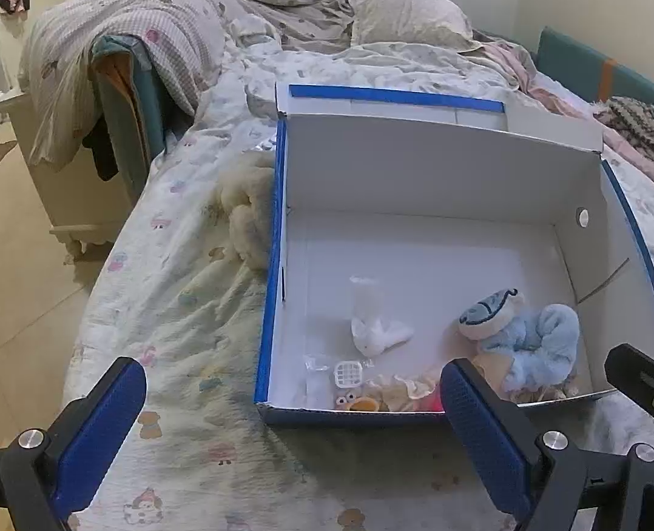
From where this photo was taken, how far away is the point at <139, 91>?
Roughly 45.8 centimetres.

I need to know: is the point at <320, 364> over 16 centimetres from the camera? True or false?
True.

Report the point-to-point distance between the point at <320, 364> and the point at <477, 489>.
Roughly 17.0 centimetres.

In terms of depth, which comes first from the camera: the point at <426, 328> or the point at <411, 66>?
The point at <426, 328>.

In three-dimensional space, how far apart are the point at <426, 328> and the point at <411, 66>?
Roughly 82.5 centimetres.

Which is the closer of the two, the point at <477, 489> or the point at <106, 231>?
The point at <477, 489>.

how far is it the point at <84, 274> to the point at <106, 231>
Roughly 17.6 centimetres.

